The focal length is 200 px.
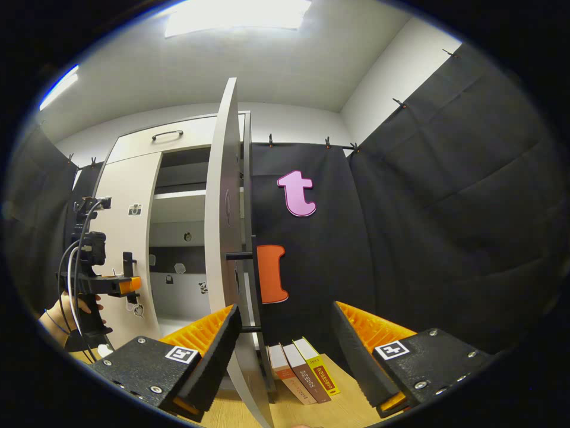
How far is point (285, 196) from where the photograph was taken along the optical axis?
0.873 metres

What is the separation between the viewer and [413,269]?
0.576 metres

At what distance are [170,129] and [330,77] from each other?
5.491ft

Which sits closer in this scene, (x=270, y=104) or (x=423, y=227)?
(x=423, y=227)

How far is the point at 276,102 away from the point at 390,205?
1.702 m

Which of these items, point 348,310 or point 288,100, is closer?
point 348,310

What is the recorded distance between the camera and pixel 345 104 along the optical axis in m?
1.660

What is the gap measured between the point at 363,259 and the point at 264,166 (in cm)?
68.3

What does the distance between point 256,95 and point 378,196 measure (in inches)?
65.05

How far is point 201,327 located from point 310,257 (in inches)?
27.89

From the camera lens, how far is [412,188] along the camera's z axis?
62.2cm

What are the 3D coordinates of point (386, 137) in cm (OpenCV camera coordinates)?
(48.7, -41.7, 74.8)

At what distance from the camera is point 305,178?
0.922m

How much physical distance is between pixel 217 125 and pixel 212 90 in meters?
1.882

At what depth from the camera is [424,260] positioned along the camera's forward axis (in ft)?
1.768

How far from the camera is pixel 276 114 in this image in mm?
1623

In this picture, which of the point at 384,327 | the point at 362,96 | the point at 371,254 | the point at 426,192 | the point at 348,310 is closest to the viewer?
the point at 384,327

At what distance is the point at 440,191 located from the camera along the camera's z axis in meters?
0.497

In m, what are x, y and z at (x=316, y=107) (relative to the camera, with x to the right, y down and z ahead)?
(0.345, -1.332, 1.769)

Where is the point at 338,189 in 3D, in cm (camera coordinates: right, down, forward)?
(26.5, -13.5, 90.4)

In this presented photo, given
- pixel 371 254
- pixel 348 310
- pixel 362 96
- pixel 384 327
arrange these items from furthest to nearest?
1. pixel 362 96
2. pixel 371 254
3. pixel 348 310
4. pixel 384 327

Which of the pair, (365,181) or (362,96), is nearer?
(365,181)

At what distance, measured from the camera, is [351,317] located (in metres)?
0.109
